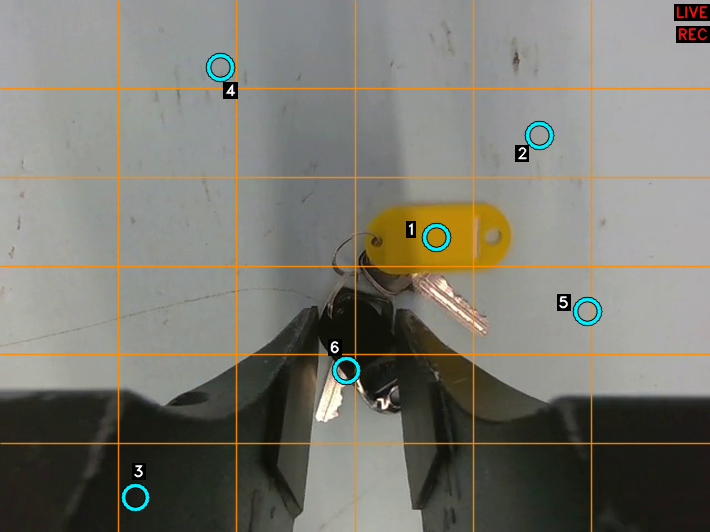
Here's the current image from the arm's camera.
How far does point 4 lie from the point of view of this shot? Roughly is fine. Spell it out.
One hundred forty-six millimetres
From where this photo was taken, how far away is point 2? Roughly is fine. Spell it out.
One hundred fifty-two millimetres
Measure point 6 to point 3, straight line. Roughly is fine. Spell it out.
One hundred twenty millimetres
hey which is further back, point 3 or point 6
Point 6
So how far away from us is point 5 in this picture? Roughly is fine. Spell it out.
One hundred sixty-six millimetres
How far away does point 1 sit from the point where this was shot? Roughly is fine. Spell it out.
One hundred fifty-two millimetres
